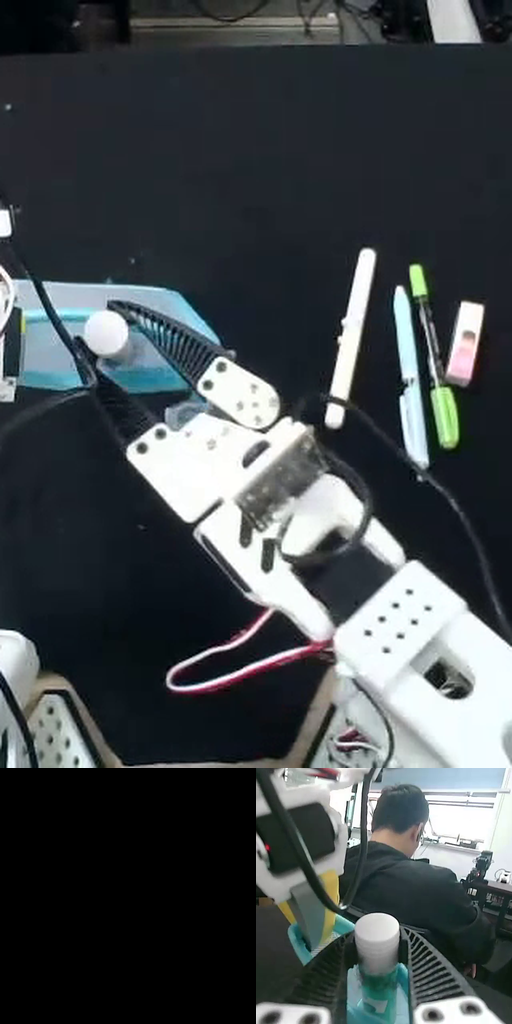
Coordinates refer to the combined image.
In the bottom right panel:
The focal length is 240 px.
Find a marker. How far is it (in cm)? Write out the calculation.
Location: (377, 935)
Edges: (359, 968), (397, 968)
Apparent size = 397 - 359 = 38 px
Actual size ~ 2.0 cm
Depth = focal length * actual size / apparent size = 240 * 2.0 / 38 = 12.6 cm
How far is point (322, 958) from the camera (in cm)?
9.8
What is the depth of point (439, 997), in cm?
8.2
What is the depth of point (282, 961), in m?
0.380
